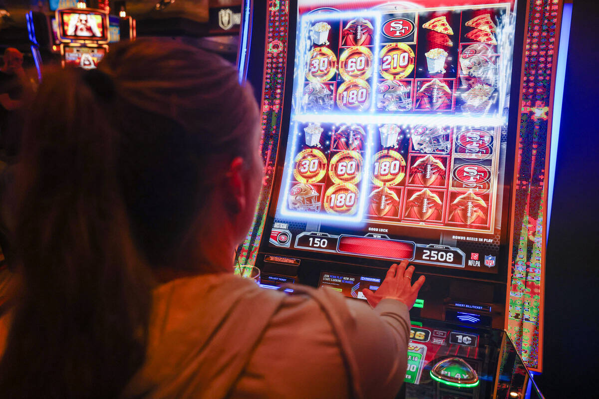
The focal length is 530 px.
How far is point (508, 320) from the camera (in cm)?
119.4
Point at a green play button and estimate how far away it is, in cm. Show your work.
Position in the image: (454, 373)
Endpoints: (432, 368), (478, 378)
Apparent size = sqrt((478 - 432)**2 + (378 - 368)**2) = 47 px
Actual size ~ 8.7 cm
Distance = focal length * actual size / apparent size = 530 * 8.7 / 47 = 98.1 cm
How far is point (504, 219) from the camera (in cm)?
126.6
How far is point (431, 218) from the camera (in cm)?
134.2
